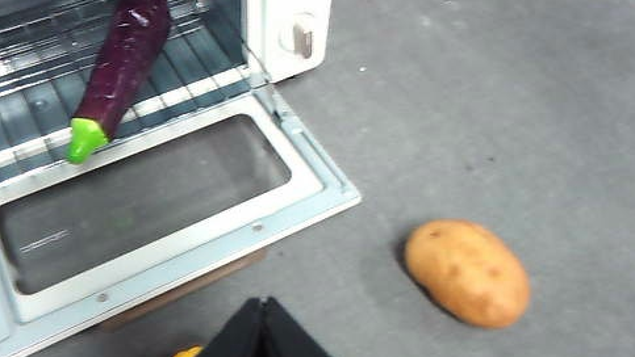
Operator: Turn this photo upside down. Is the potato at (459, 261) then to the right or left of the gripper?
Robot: Left.
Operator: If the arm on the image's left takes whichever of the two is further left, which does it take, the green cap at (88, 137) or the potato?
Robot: The green cap.
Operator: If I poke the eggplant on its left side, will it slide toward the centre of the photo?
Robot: Yes.
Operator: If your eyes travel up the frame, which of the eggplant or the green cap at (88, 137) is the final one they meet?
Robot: The eggplant.
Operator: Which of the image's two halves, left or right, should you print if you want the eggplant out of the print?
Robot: Right.
